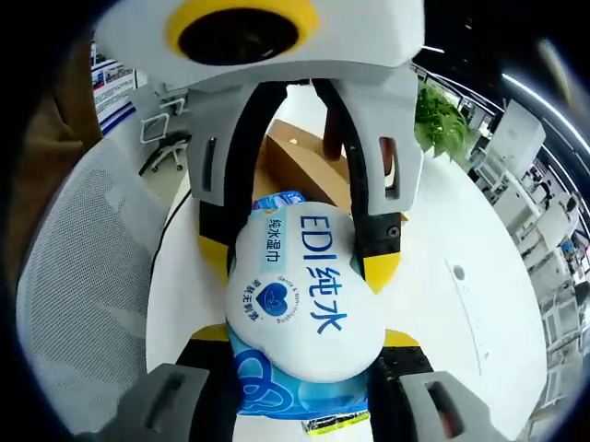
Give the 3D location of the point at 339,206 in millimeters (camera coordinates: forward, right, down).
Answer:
(263, 48, -42)

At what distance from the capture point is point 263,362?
0.068 m

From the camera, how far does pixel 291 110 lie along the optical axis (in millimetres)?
734

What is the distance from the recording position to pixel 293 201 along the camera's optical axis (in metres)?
0.292

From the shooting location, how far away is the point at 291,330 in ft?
0.237

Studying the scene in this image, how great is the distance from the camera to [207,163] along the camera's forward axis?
0.258 ft

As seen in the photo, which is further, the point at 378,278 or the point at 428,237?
the point at 428,237

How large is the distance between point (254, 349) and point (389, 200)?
0.278 ft

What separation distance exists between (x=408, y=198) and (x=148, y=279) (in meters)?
0.355

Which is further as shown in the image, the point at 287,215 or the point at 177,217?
the point at 177,217

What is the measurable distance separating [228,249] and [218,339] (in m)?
0.049

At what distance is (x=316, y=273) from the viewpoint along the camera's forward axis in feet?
0.299

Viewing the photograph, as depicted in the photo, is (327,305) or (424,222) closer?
(327,305)

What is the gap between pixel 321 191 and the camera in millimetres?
279

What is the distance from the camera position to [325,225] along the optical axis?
0.114m

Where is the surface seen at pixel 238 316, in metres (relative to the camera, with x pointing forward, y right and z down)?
(0.077, -0.029, 0.035)

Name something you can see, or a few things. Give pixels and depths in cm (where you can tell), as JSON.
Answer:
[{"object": "brown shoe box", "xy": [295, 157], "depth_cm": 33.5}, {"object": "pack", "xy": [300, 295], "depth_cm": 8.2}, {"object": "green plant", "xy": [442, 120], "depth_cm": 37.7}, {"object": "table", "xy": [461, 304], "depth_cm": 28.8}, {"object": "chair", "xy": [83, 258]}]

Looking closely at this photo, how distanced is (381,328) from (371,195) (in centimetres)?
5.7
